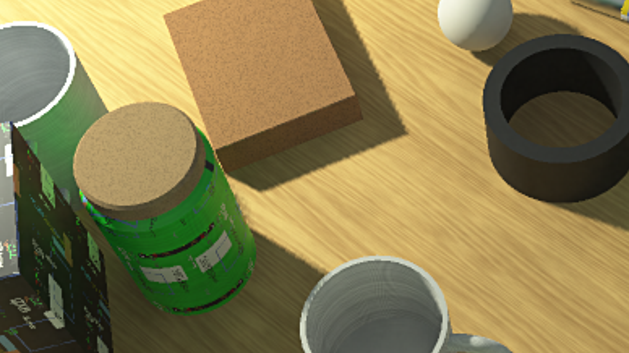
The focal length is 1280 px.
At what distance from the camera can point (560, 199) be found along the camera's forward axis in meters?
0.79

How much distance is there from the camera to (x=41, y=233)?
711mm

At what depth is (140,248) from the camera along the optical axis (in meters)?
0.73

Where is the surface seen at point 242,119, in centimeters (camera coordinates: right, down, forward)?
(-4.7, -3.8, 84.1)

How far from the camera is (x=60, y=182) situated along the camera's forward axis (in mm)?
832

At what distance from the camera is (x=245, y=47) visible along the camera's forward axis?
872 millimetres

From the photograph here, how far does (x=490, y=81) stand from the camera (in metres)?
0.80

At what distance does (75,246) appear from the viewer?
2.539ft

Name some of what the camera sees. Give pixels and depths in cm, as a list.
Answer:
- box (7, 266): 66.0 cm
- mug (23, 86): 87.0 cm

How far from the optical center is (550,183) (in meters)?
0.78
